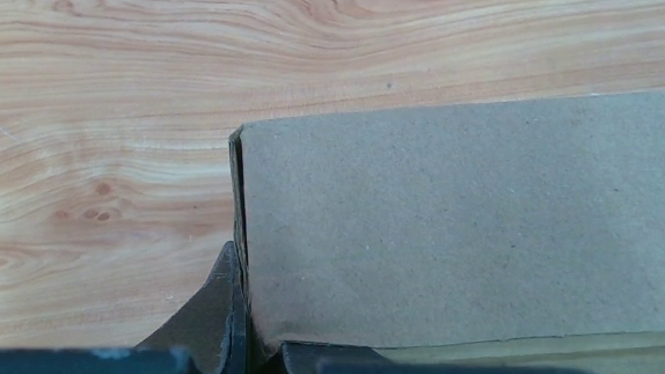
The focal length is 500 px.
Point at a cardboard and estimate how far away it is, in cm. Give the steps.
Location: (491, 221)
Edges: (485, 104), (499, 339)
Apparent size = sqrt((499 - 485)^2 + (339 - 104)^2) = 235 px
True size: about 4.6 cm
Distance from the camera = focal length * true size / apparent size = 500 * 4.6 / 235 = 9.8 cm
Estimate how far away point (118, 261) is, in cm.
18.8
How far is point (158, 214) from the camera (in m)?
0.193
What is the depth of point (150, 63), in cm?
21.5
